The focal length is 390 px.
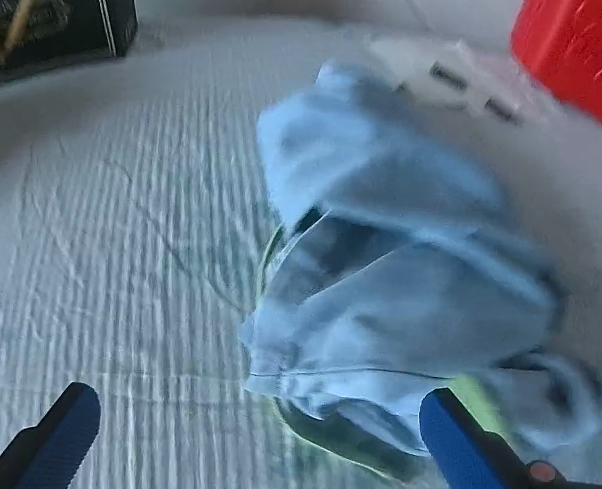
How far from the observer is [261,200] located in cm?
30.7

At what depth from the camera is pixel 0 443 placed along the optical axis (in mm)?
168

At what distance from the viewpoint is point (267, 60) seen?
441mm

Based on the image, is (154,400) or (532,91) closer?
(154,400)

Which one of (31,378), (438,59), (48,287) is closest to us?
(31,378)

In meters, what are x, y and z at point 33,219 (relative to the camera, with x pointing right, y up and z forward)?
(-0.226, 0.025, 0.272)

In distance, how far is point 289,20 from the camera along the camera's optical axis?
518mm

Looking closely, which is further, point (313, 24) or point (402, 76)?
point (313, 24)

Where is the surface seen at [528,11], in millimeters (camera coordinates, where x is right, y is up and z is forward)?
(490, 489, 594)

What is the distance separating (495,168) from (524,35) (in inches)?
21.08

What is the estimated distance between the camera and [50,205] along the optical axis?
282 millimetres

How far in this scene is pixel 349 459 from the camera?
0.19 m

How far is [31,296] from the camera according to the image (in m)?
0.23

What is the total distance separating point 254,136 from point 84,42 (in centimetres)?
29.0

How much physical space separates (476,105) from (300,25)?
27.7 cm

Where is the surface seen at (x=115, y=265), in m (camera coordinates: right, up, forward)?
(-0.134, -0.014, 0.257)

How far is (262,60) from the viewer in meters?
0.44

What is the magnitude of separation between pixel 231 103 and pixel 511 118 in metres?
0.33

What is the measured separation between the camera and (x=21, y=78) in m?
0.39

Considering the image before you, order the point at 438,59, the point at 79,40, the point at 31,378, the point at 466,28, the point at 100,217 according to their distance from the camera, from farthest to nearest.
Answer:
the point at 466,28
the point at 438,59
the point at 79,40
the point at 100,217
the point at 31,378

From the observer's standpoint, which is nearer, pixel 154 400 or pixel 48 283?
pixel 154 400

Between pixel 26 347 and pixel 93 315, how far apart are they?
0.187 ft

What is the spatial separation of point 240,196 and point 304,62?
0.780 ft
